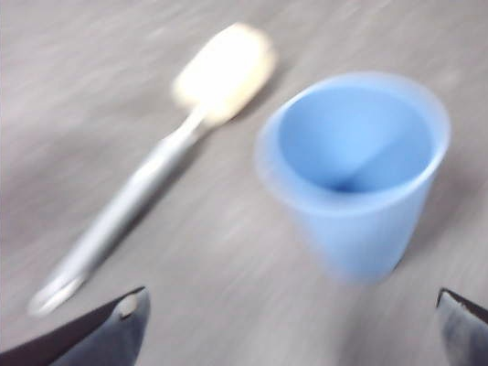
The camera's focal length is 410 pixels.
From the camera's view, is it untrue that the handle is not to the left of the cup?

yes

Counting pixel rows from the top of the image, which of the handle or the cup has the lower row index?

the cup

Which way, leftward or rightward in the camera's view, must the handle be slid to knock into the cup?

rightward

